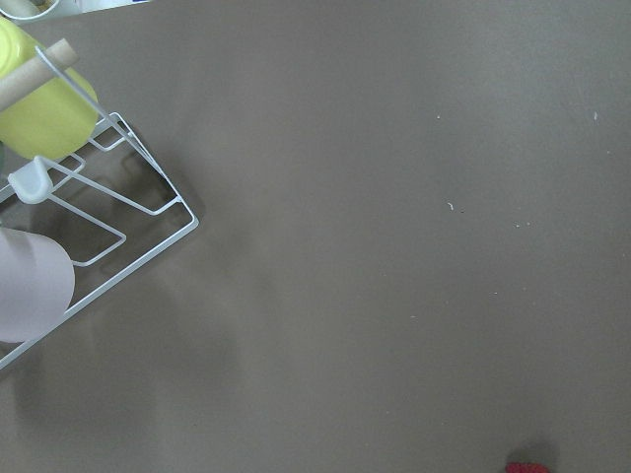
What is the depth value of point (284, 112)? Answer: approx. 17.0 inches
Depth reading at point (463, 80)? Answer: approx. 17.2 inches
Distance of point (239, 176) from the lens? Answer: approx. 16.5 inches
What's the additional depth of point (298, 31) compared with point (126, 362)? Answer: approx. 2.6 inches
